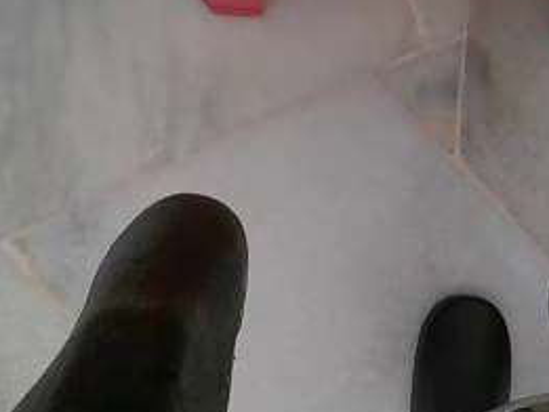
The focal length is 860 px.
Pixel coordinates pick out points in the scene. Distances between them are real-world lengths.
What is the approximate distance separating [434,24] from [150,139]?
0.228m

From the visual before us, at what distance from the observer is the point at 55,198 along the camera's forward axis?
65.4cm

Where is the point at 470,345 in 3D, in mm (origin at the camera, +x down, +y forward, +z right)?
(99, 597, 139)

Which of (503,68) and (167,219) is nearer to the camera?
(167,219)

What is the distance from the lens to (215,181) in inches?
25.31

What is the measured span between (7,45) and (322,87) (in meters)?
0.239

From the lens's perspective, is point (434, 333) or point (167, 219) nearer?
point (167, 219)

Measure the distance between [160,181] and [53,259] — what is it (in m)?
0.099

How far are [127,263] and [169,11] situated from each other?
1.918 ft

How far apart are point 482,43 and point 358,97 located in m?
0.101

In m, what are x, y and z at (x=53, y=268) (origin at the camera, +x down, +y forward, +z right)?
(0.047, 0.652, -0.163)

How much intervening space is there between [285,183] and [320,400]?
0.532 feet

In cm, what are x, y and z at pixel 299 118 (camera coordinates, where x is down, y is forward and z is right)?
(-6.4, 63.9, 2.0)

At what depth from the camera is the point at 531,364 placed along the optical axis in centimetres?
61.9

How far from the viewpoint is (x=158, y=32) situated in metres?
0.650

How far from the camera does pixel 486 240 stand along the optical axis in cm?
62.6

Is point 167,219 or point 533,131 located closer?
point 167,219

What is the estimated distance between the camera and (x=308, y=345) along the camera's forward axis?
2.077 ft

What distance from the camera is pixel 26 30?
66.1 cm

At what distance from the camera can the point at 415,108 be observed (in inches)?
24.89

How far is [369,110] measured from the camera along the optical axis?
25.00 inches
